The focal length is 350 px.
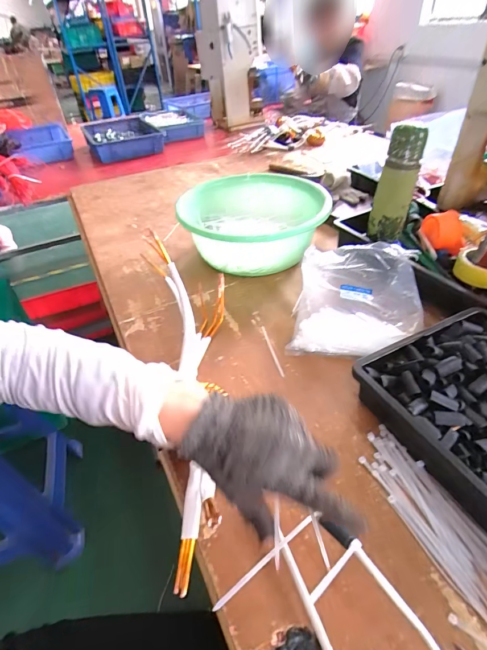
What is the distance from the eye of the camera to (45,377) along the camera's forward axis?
310 mm

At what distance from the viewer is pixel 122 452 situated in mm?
1257

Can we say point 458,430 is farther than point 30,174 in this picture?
No

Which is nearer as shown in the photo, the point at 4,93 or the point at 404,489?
the point at 404,489

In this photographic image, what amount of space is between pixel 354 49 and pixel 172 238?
4.554 ft

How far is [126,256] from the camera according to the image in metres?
0.820

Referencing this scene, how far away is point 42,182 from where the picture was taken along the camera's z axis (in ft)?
3.907

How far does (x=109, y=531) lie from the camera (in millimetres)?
1171

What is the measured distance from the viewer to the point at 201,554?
349 millimetres

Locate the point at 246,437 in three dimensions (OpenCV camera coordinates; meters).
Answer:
(0.002, 0.090, 0.278)

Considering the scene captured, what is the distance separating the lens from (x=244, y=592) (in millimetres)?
327

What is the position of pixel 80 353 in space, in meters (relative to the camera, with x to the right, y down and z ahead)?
(-0.150, 0.026, 0.321)

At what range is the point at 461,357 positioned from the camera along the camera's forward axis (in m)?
0.450

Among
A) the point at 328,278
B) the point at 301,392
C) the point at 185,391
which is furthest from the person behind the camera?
the point at 328,278

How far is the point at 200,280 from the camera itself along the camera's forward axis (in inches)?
27.33

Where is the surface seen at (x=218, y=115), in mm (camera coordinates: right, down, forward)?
(-128, -1058, 1766)

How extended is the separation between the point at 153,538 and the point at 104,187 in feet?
3.828

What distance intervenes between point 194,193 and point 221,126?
3.880ft

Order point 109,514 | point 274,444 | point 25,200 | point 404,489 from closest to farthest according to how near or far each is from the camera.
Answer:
point 274,444 → point 404,489 → point 25,200 → point 109,514

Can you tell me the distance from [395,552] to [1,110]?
2105 millimetres

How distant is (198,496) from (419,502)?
0.786 ft

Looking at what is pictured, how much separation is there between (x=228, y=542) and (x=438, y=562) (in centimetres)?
20.6

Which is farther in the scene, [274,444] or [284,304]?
[284,304]
